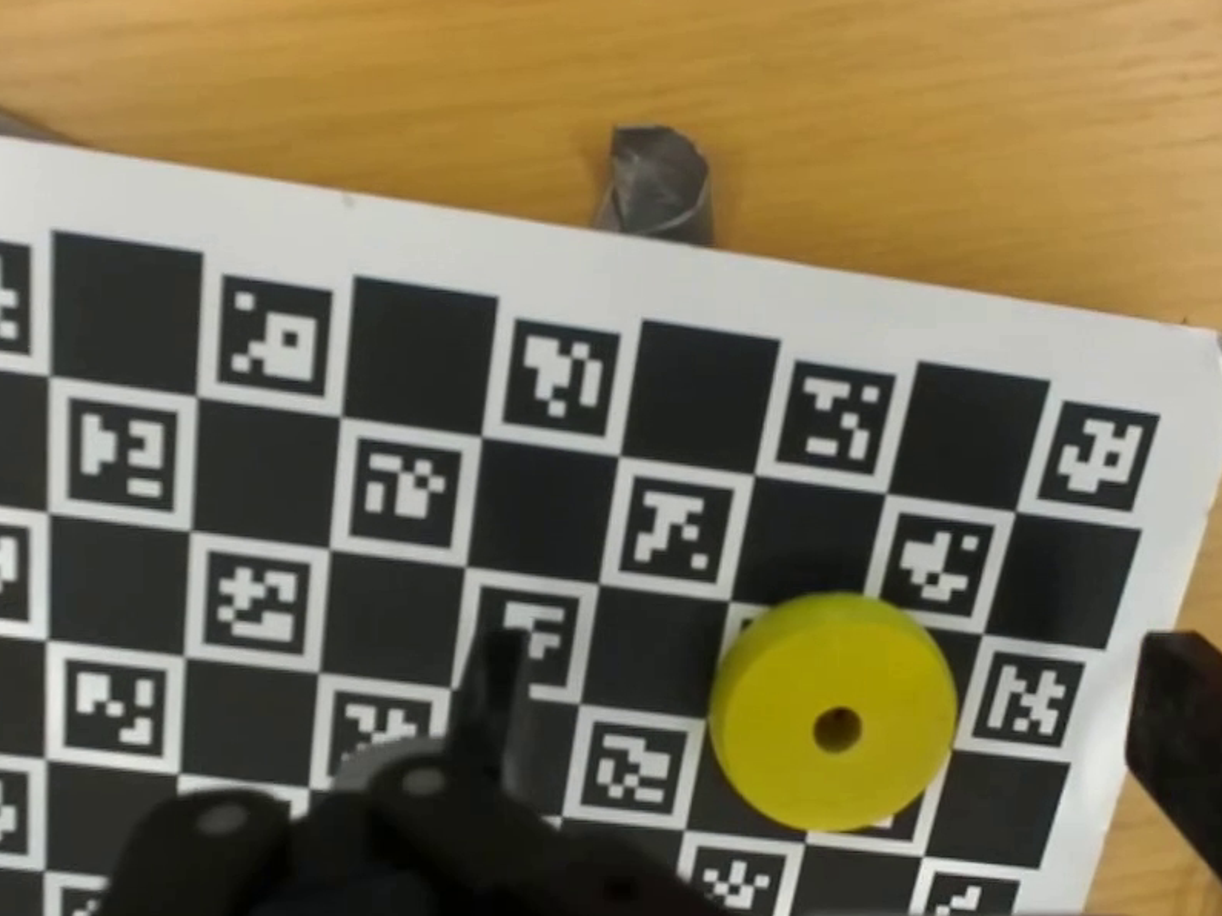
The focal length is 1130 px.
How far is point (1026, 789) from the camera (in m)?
0.18
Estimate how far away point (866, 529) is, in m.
0.17
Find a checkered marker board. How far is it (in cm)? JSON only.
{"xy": [129, 440], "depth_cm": 16.0}
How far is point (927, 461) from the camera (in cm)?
16.6
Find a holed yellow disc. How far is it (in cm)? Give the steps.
Location: (833, 712)
Endpoints: (710, 712), (955, 712)
Span in pixels = 955 - 710 = 245 px
True span: about 3.6 cm
Distance = focal length * true span / span in pixels = 1130 * 3.6 / 245 = 16.6 cm
